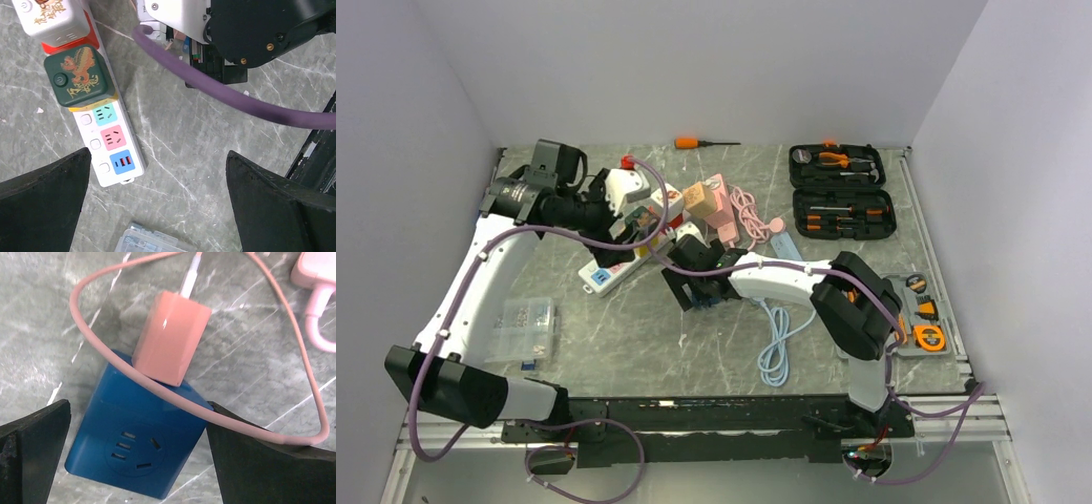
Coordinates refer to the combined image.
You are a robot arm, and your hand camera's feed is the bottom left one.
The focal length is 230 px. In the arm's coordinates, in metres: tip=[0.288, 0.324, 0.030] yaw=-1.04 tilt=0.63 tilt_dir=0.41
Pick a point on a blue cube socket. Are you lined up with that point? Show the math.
Blue cube socket: at (139, 447)
Going straight down, the gripper lands at: (136, 405)
Error right in the image ~ 0.000 m
Error up in the image ~ -0.007 m
Image right, in the arm's axes = (cos(yaw), sin(yaw)) = (cos(-1.04), sin(-1.04)) = (0.506, -0.862)
Image up, in the arm's axes = (-sin(yaw), cos(yaw)) = (0.862, 0.506)
Move = error right * image right + error up * image up = 0.000 * (0.506, -0.862) + (-0.007) * (0.862, 0.506) = (-0.006, -0.004) m
Goal = tip + move = (0.288, 0.324) + (-0.006, -0.004) = (0.282, 0.320) m
Length of the move = sqrt((-0.006)**2 + (-0.004)**2) = 0.007 m
Lined up (within 0.02 m)? 0.007 < 0.02, so yes
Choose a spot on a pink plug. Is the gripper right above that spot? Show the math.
Pink plug: at (170, 338)
Going straight down, the gripper lands at: (136, 405)
Error right in the image ~ 0.015 m
Error up in the image ~ 0.046 m
Image right, in the arm's axes = (cos(yaw), sin(yaw)) = (cos(-1.04), sin(-1.04)) = (0.506, -0.862)
Image up, in the arm's axes = (-sin(yaw), cos(yaw)) = (0.862, 0.506)
Move = error right * image right + error up * image up = 0.015 * (0.506, -0.862) + 0.046 * (0.862, 0.506) = (0.047, 0.010) m
Goal = tip + move = (0.288, 0.324) + (0.047, 0.010) = (0.335, 0.334) m
Length of the move = sqrt(0.047**2 + 0.010**2) = 0.048 m
Lined up (within 0.02 m)? 0.048 >= 0.02, so no
